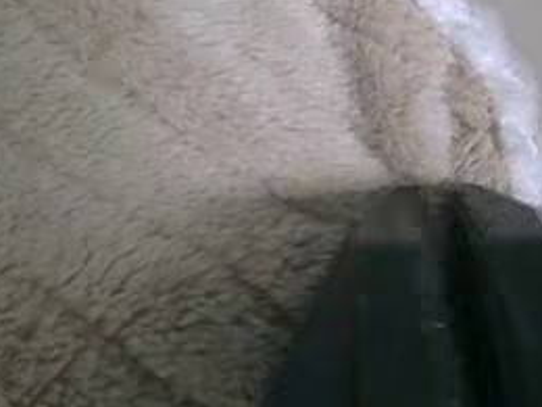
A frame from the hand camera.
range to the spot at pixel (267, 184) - 9.2 cm.
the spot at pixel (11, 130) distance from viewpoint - 8.6 cm.
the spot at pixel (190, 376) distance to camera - 8.3 cm.
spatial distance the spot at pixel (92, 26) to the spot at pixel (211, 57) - 1.3 cm.
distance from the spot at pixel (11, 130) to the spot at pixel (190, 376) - 3.1 cm.
